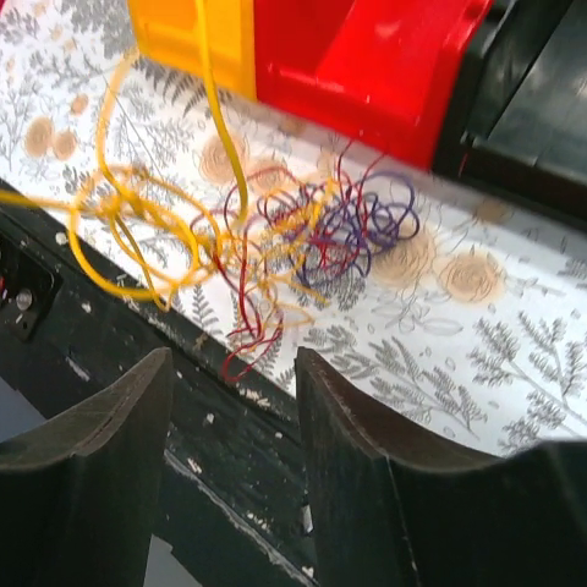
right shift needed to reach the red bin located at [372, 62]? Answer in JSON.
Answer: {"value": true}
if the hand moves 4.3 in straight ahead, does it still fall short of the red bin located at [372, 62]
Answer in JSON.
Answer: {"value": true}
